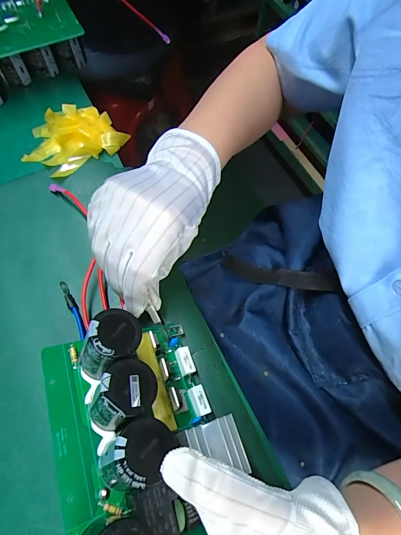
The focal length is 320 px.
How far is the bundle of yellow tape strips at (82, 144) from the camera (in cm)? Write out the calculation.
Endpoints: (33, 135), (130, 135)
Actual span ≈ 10.9 cm
Span in the image = 130 - 33 = 97 px
Depth = focal length × actual span / span in the image = 320 × 10.9 / 97 = 36.0 cm
